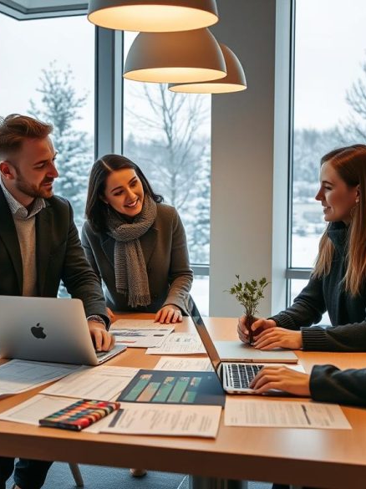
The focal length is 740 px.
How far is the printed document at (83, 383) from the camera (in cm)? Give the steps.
Opposite edges: (40, 392), (138, 369)
Physical span ≈ 24.9 cm
Apparent span = √((138 − 40)² + (392 − 369)²) = 101 px
Depth = focal length × physical span ÷ apparent span = 740 × 24.9 ÷ 101 = 182.4 cm
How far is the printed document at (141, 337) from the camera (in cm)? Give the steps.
Opposite edges: (110, 331), (173, 330)
Physical span ≈ 21.1 cm
Apparent span = √((173 − 110)² + (331 − 330)²) = 63 px
Depth = focal length × physical span ÷ apparent span = 740 × 21.1 ÷ 63 = 247.8 cm
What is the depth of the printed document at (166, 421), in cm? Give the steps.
Opposite edges: (98, 424), (218, 430)
Physical span ≈ 24.8 cm
Apparent span = √((218 − 98)² + (430 − 424)²) = 120 px
Depth = focal length × physical span ÷ apparent span = 740 × 24.8 ÷ 120 = 152.9 cm
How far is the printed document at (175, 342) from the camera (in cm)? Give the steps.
Opposite edges: (146, 351), (205, 351)
Physical span ≈ 18.5 cm
Apparent span = 205 − 146 = 59 px
Depth = focal length × physical span ÷ apparent span = 740 × 18.5 ÷ 59 = 232.0 cm
